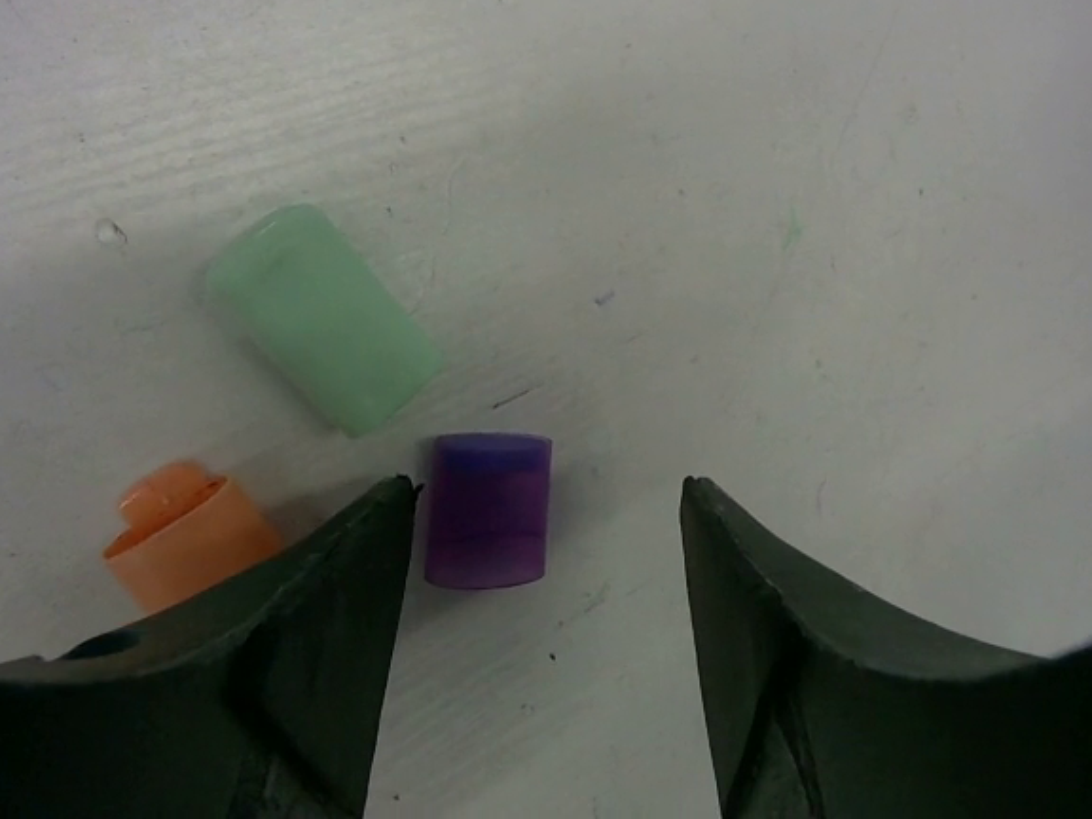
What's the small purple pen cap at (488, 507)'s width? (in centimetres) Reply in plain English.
Looks like 2.5 cm.

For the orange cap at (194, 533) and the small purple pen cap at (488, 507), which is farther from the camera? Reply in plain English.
The small purple pen cap is farther.

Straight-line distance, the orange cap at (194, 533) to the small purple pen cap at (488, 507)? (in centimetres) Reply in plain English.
Roughly 5.4 cm in a straight line.

